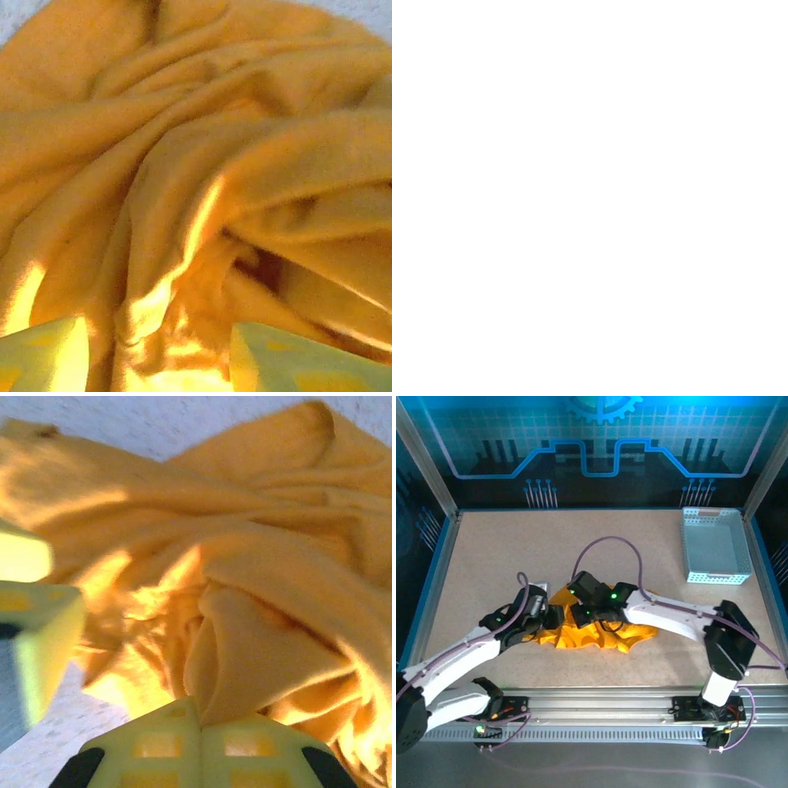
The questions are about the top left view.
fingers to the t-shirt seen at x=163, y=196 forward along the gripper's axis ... 56 mm
